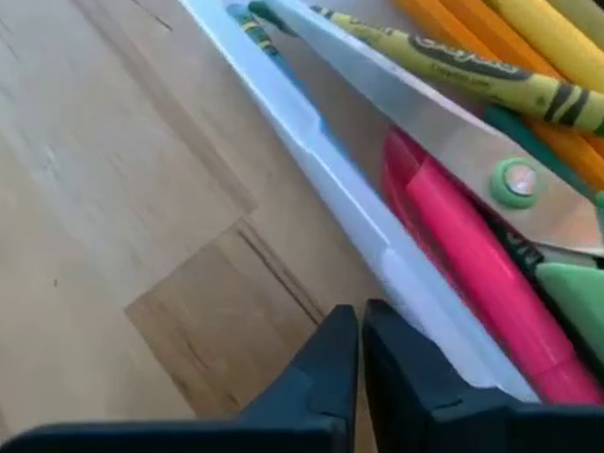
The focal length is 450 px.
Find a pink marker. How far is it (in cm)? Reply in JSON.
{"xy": [472, 258], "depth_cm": 8.5}
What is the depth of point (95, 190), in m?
0.11
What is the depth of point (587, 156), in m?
0.09
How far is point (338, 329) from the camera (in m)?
0.09
